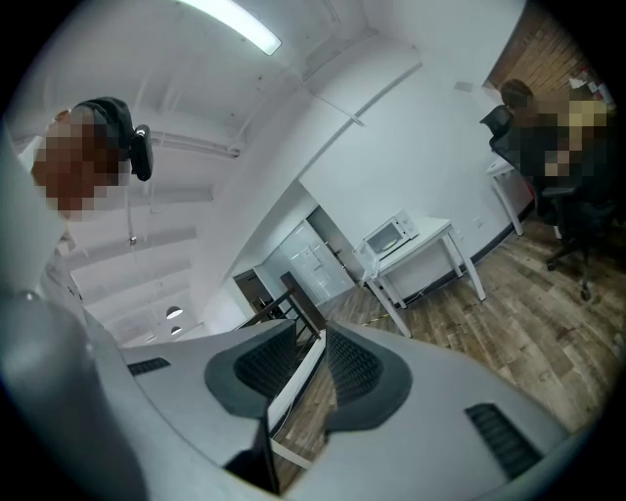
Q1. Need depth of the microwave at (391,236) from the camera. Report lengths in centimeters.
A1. approximately 128.7 cm

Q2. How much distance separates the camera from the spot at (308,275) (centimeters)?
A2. approximately 486.4 cm

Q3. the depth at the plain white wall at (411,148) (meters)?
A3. approximately 1.265 m

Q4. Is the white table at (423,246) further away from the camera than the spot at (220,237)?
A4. no

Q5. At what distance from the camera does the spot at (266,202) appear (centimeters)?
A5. approximately 226.0 cm

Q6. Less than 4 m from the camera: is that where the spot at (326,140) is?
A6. yes

